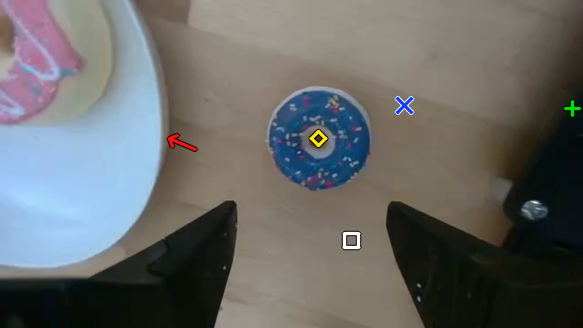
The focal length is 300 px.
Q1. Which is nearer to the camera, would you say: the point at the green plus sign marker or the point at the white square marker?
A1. The point at the green plus sign marker.

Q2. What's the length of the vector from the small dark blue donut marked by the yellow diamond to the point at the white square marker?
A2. Best guess: 6.6 centimeters.

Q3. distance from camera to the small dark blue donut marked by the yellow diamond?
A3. 14.2 centimeters or so.

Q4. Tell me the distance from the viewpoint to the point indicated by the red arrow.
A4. Close to 16.2 centimeters.

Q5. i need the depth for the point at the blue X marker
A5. I'd say 14.2 centimeters.

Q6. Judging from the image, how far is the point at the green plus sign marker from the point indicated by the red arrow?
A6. About 18.3 centimeters.

